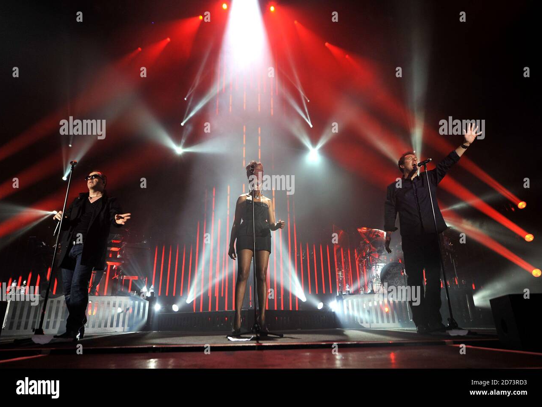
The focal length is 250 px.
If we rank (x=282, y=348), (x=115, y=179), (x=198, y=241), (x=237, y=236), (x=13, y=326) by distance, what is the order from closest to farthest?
(x=282, y=348) → (x=237, y=236) → (x=13, y=326) → (x=115, y=179) → (x=198, y=241)

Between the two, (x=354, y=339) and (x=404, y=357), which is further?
(x=354, y=339)

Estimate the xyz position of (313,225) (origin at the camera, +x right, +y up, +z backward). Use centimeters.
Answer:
(149, -78, -871)

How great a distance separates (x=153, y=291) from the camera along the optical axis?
5384 mm

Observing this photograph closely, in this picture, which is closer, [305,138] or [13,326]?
[13,326]

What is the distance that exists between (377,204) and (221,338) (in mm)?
6503

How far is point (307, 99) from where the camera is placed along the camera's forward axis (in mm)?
8342

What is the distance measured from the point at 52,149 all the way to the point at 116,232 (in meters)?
2.62

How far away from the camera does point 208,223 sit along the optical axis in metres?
9.08

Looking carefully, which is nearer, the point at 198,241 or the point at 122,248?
the point at 122,248

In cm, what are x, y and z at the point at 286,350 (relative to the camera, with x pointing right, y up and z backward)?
(10, -97, -164)

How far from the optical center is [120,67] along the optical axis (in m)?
6.30

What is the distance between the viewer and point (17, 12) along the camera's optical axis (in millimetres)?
4502

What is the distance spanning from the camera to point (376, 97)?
262 inches

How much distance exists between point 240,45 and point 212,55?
131cm

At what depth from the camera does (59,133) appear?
5767 millimetres

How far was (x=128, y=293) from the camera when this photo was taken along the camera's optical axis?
684cm

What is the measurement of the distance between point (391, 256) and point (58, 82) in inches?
354

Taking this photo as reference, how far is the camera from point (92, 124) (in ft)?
21.2

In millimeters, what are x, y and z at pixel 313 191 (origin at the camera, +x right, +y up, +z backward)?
(1469, 407, -8598)

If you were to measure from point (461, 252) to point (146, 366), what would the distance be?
723 cm

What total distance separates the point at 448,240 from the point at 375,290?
7.09 feet

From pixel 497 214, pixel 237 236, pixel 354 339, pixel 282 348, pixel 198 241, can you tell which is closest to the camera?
pixel 282 348
